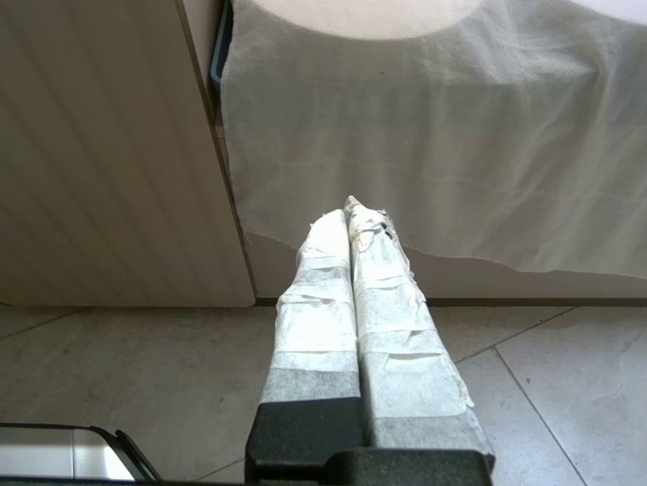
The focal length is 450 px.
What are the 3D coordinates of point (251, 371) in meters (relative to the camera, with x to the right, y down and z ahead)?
(-0.112, 0.199, 0.694)

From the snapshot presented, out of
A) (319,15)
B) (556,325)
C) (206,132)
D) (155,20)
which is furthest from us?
(556,325)

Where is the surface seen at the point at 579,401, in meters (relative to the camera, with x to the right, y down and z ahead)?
(0.382, 0.236, 0.673)

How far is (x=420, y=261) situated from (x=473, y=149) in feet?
0.72

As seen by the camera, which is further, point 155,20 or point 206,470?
point 206,470

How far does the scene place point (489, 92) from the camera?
0.38 m

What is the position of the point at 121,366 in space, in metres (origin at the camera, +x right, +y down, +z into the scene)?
(-0.319, 0.195, 0.696)

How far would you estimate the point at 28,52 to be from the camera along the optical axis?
319mm

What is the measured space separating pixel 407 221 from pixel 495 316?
0.33 m

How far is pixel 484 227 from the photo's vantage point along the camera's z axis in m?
0.52

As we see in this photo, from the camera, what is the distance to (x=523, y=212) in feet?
1.63

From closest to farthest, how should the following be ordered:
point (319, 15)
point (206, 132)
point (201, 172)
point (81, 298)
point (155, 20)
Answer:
point (155, 20) → point (319, 15) → point (206, 132) → point (201, 172) → point (81, 298)

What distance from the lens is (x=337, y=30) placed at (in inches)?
13.90

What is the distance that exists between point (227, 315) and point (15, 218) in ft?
1.13

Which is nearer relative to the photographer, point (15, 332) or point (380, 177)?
point (380, 177)

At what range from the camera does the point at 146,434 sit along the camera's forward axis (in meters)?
0.64

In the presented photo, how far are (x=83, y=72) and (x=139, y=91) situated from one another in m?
0.04

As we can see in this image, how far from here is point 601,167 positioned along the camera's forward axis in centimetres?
44.3

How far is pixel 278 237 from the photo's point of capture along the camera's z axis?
53.8cm

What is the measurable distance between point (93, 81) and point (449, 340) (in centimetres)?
60.8

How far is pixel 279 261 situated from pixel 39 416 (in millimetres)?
441

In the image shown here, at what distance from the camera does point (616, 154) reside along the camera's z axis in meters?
0.43

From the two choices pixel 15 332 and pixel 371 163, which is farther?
pixel 15 332
